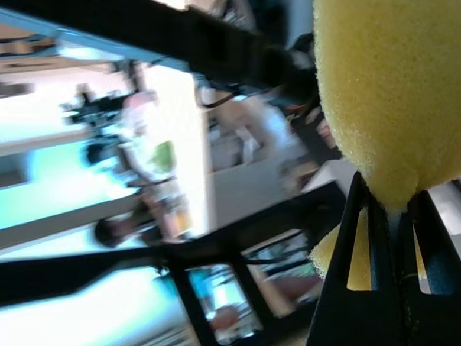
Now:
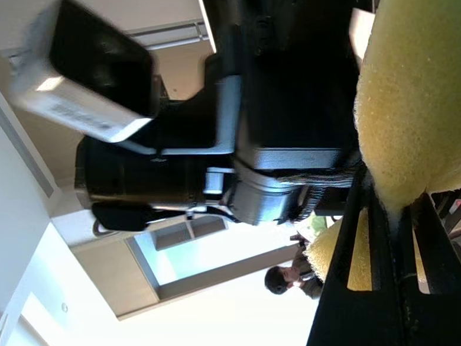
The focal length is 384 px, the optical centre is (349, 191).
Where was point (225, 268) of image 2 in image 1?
[35, 224]
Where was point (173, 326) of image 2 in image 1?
out of view
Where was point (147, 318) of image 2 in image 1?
out of view
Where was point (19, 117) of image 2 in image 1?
out of view
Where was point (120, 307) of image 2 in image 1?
out of view
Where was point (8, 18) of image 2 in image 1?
out of view
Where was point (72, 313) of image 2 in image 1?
out of view
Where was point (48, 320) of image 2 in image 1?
out of view
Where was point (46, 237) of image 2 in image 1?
out of view
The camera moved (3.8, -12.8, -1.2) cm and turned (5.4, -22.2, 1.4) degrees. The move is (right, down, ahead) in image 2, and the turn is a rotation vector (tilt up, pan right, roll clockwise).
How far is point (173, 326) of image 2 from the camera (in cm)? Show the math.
In image 1: out of view, so can't triangulate
Depth ≈ 376.4 cm
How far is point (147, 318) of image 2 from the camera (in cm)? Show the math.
In image 1: out of view, so can't triangulate
Depth ≈ 368.8 cm
